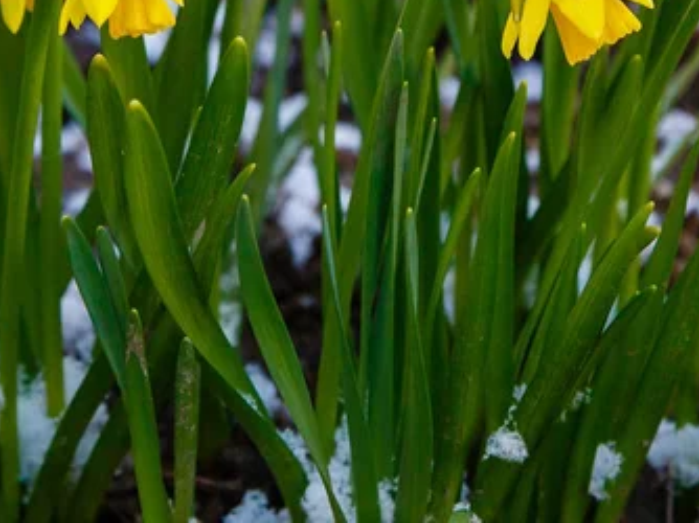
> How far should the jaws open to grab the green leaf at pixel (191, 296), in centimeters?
~1 centimeter
